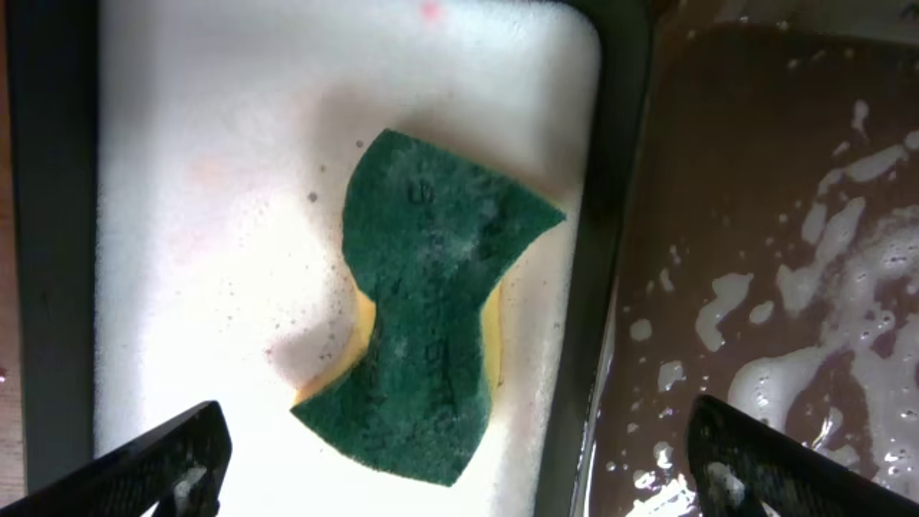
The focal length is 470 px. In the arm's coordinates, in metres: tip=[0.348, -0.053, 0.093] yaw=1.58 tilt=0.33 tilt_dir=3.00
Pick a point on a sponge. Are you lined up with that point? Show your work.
Sponge: pixel (424, 331)
Where the gripper would land: (445, 327)
Gap right in the picture ~ -0.008 m
Gap up in the picture ~ -0.002 m
Picture right, in the arm's axes = (cos(yaw), sin(yaw)) = (cos(1.58), sin(1.58)) = (-0.009, 1.000)
Picture up, in the arm's axes = (-sin(yaw), cos(yaw)) = (-1.000, -0.009)
Move = gap right * picture right + gap up * picture up = -0.008 * (-0.009, 1.000) + (-0.002) * (-1.000, -0.009) = (0.002, -0.008) m
Target = tip + move = (0.348, -0.053) + (0.002, -0.008) = (0.350, -0.061) m
Length of the move = sqrt(0.002**2 + (-0.008)**2) = 0.008 m
Lined up (within 0.02 m)? 0.008 < 0.02, so yes
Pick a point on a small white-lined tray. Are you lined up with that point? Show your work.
Small white-lined tray: pixel (201, 171)
Where the gripper would land: (445, 327)
Gap right in the picture ~ -0.092 m
Gap up in the picture ~ 0.055 m
Picture right, in the arm's axes = (cos(yaw), sin(yaw)) = (cos(1.58), sin(1.58)) = (-0.009, 1.000)
Picture up, in the arm's axes = (-sin(yaw), cos(yaw)) = (-1.000, -0.009)
Move = gap right * picture right + gap up * picture up = -0.092 * (-0.009, 1.000) + 0.055 * (-1.000, -0.009) = (-0.054, -0.092) m
Target = tip + move = (0.348, -0.053) + (-0.054, -0.092) = (0.294, -0.145) m
Length of the move = sqrt((-0.054)**2 + (-0.092)**2) = 0.107 m
Lined up (within 0.02 m)? 0.107 >= 0.02, so no
